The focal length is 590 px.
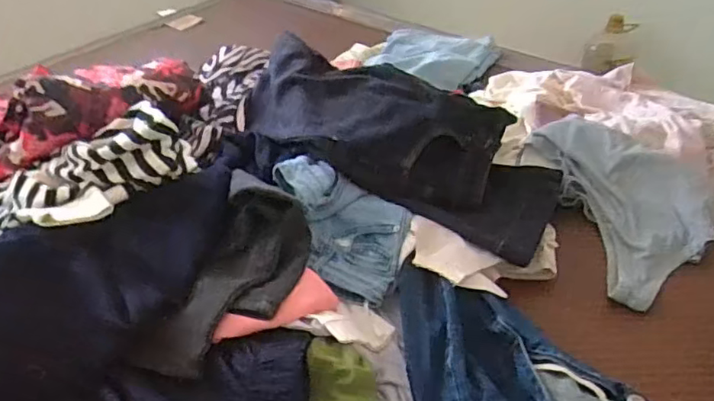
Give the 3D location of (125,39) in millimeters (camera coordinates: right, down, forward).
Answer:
(-604, -421, 1544)

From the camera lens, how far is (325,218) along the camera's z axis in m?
0.78

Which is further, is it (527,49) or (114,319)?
(527,49)

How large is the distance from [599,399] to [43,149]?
0.78 metres

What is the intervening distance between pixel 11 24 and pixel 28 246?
1862 mm

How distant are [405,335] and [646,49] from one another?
1467 millimetres

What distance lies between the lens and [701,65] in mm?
1547

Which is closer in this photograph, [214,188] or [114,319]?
[114,319]

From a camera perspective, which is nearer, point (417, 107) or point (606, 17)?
point (417, 107)

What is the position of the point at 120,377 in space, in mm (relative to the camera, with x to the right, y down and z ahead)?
(-251, 189, 630)

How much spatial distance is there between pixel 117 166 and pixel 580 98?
0.78 m

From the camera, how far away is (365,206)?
791 mm

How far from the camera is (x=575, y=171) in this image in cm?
87.9

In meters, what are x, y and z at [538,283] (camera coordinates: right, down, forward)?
(0.228, 0.104, 0.742)

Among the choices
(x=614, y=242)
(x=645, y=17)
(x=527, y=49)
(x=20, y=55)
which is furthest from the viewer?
(x=20, y=55)

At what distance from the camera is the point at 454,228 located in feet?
2.50

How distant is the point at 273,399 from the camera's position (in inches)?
23.16

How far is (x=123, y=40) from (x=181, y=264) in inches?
40.57

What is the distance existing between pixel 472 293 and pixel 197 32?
109.9cm

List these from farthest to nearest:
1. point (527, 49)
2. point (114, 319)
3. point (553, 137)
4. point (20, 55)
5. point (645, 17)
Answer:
1. point (20, 55)
2. point (527, 49)
3. point (645, 17)
4. point (553, 137)
5. point (114, 319)

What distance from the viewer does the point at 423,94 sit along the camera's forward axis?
2.889 ft

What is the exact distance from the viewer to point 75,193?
2.610 ft

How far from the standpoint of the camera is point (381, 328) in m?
0.70
